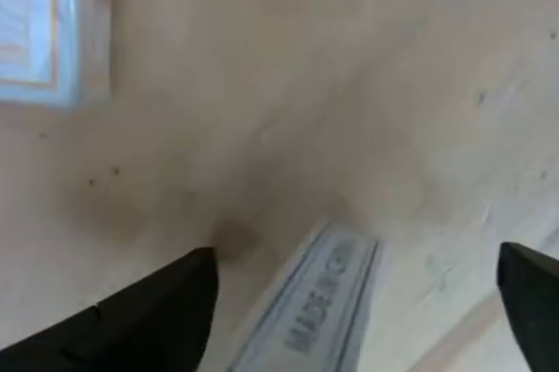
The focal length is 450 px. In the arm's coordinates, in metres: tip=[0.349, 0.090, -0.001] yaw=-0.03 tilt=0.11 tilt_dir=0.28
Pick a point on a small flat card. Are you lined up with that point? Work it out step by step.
Small flat card: at (307, 320)
Spot straight below the gripper: (366, 271)
Offset right in the image ≈ -0.017 m
Offset up in the image ≈ 0.005 m (measured parallel to the ground, though from here the point appears below the landing spot)
Image right, in the arm's axes = (cos(yaw), sin(yaw)) = (cos(-0.03), sin(-0.03)) = (1.000, -0.030)
Image up, in the arm's axes = (-sin(yaw), cos(yaw)) = (0.030, 1.000)
Move = offset right * image right + offset up * image up = -0.017 * (1.000, -0.030) + 0.005 * (0.030, 1.000) = (-0.017, 0.006) m
Target = tip + move = (0.349, 0.090) + (-0.017, 0.006) = (0.332, 0.096) m
Length of the move = sqrt((-0.017)^2 + 0.006^2) = 0.018 m
Lined up (within 0.02 m)? 0.018 < 0.02, so yes
